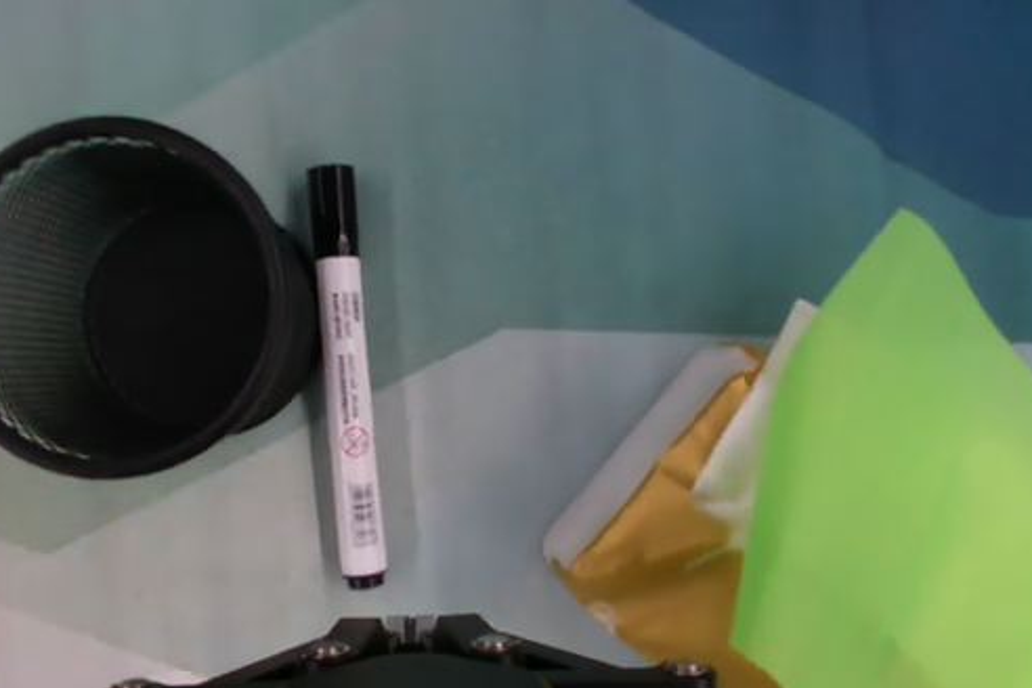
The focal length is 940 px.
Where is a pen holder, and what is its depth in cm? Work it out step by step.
Location: (13, 170)
Edge pixels: (34, 134), (191, 457)
Size in pixels = √((191 − 34)² + (457 − 134)²) = 359 px
Actual size ≈ 8.8 cm
Depth = focal length × actual size / size in pixels = 940 × 8.8 / 359 = 23.0 cm
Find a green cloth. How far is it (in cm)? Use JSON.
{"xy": [873, 504], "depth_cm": 26.2}
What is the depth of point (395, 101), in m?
0.328
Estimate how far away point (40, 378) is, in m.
0.277
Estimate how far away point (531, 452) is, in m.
0.330
